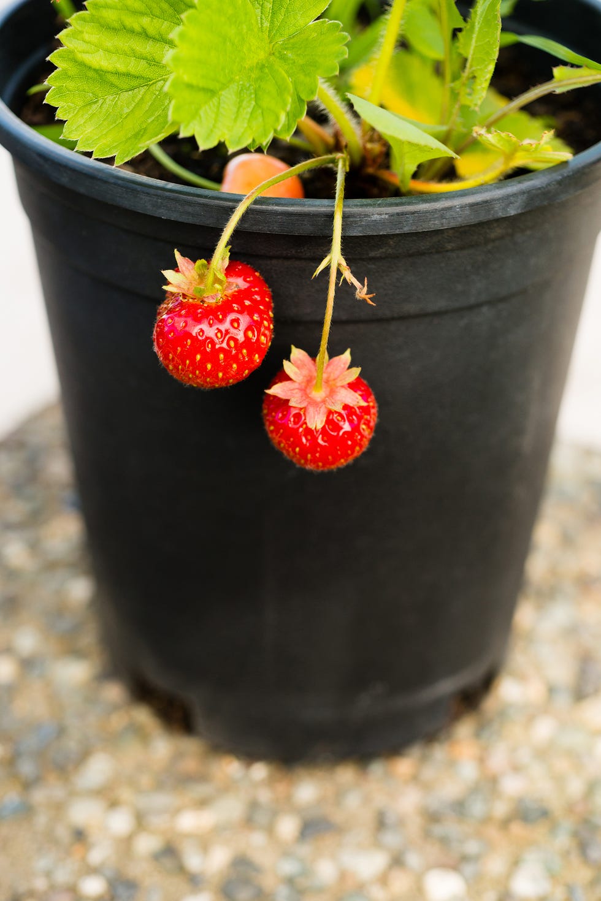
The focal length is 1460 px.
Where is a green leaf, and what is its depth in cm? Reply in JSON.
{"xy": [511, 125], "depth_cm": 42.8}
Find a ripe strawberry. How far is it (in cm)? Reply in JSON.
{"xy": [213, 324], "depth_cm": 34.2}
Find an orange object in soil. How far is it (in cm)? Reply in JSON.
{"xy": [257, 174], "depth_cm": 42.1}
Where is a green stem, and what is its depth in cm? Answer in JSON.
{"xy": [332, 266], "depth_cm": 34.1}
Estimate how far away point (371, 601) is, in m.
0.479
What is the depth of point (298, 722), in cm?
52.2
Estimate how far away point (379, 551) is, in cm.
46.2
